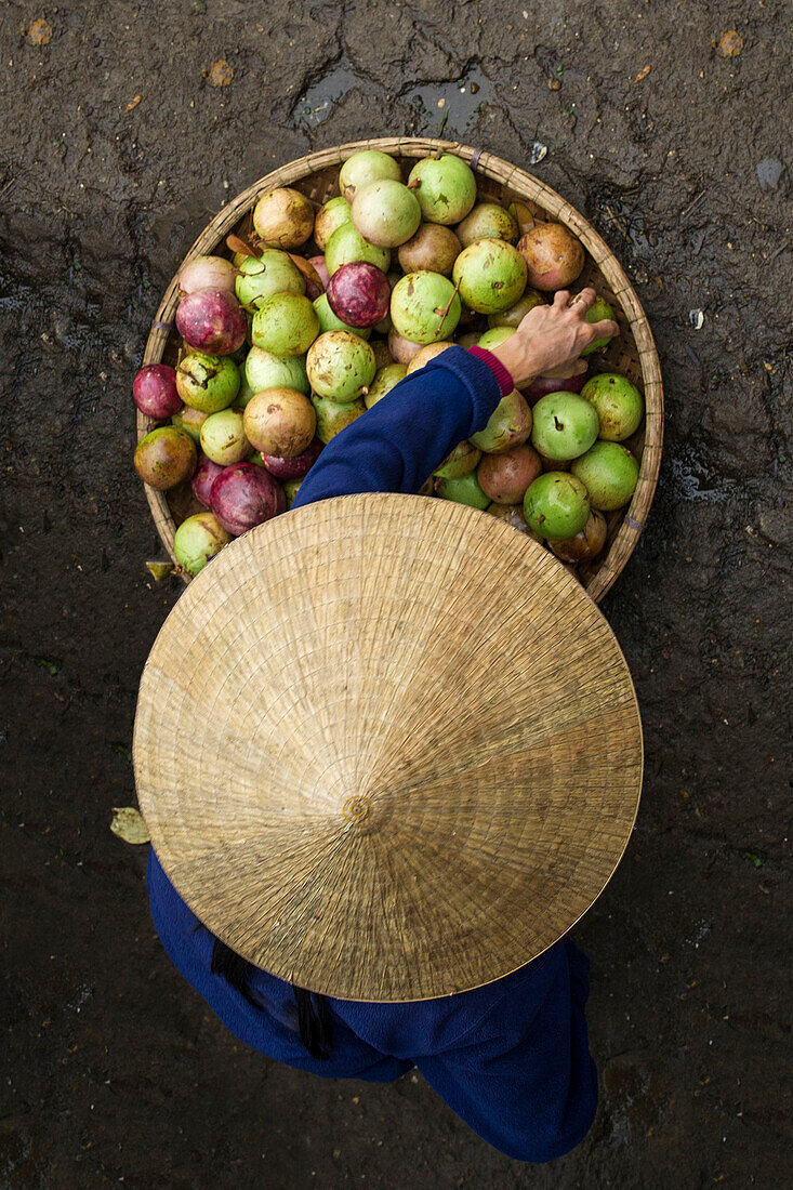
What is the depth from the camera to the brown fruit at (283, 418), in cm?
197.5
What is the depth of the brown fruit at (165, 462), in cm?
215.8
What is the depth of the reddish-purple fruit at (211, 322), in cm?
200.4
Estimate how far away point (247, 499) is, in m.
2.047
